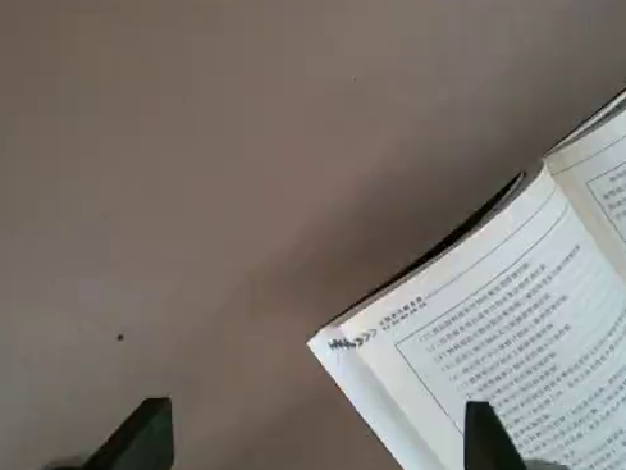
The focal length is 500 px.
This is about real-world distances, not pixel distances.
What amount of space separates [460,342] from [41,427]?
0.221m

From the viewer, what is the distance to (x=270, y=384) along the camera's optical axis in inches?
10.68

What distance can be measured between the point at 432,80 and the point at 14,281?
242 mm

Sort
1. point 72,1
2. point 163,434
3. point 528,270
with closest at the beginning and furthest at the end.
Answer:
1. point 163,434
2. point 528,270
3. point 72,1

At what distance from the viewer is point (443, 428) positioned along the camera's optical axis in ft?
0.828

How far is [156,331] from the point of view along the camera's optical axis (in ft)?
0.874

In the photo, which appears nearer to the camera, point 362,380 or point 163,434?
point 163,434

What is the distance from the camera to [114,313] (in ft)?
0.868

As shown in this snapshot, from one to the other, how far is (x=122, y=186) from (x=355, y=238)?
12.4 cm

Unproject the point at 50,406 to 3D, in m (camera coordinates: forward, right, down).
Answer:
(0.265, -0.136, 0.090)

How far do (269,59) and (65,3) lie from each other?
103mm

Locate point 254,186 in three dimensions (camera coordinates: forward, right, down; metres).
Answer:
(0.266, -0.031, -0.026)

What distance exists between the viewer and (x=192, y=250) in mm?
265

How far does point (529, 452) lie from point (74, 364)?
0.242m

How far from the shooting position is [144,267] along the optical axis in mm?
264

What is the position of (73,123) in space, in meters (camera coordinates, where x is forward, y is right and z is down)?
(0.259, -0.120, -0.056)

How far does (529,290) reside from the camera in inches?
9.32

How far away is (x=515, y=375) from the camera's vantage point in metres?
0.242

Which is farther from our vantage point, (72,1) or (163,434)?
(72,1)

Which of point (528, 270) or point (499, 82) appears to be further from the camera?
point (499, 82)

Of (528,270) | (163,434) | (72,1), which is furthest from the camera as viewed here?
(72,1)

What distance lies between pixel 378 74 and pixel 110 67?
0.137 meters

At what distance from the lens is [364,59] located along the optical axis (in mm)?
266
